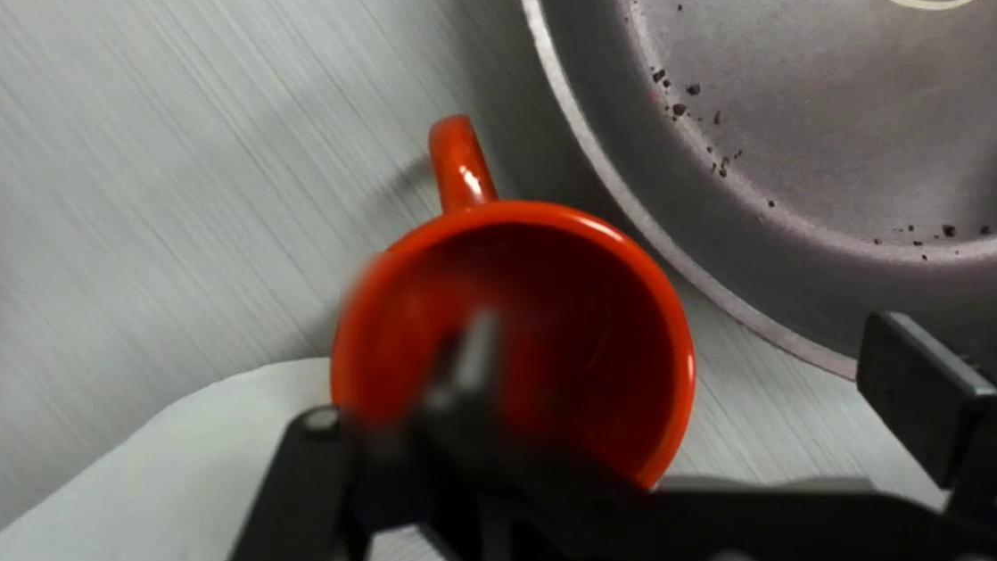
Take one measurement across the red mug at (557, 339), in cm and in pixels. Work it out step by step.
Physical size ≈ 8.2 cm
Edge pixels: (383, 253), (691, 405)
Apparent size = √((691 − 383)² + (405 − 253)²) = 343 px
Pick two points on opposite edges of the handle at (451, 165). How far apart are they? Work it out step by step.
Physical size ≈ 1.3 cm
Edge pixels: (434, 171), (482, 155)
Apparent size = √((482 − 434)² + (171 − 155)²) = 51 px
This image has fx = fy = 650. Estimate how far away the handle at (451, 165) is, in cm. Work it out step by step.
Distance from the camera = focal length × physical size ÷ apparent size = 650 × 1.3 ÷ 51 = 16.6 cm
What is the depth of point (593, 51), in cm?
20.0
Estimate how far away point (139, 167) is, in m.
0.219
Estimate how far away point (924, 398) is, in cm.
13.5
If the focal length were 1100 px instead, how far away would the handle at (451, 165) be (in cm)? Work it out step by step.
Distance from the camera = focal length × physical size ÷ apparent size = 1100 × 1.3 ÷ 51 = 28.0 cm
